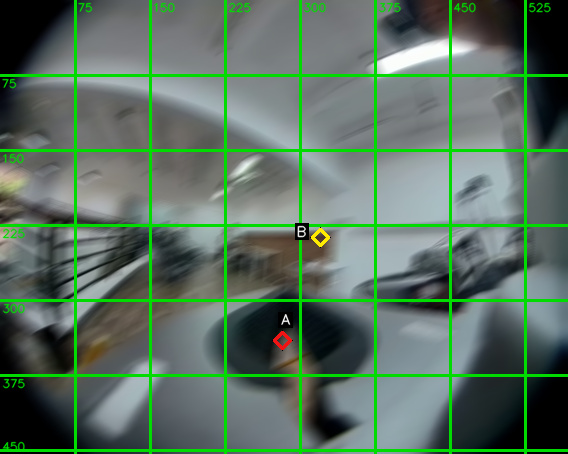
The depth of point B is 297 cm.
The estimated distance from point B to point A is 218 cm.
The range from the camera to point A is 122 cm.
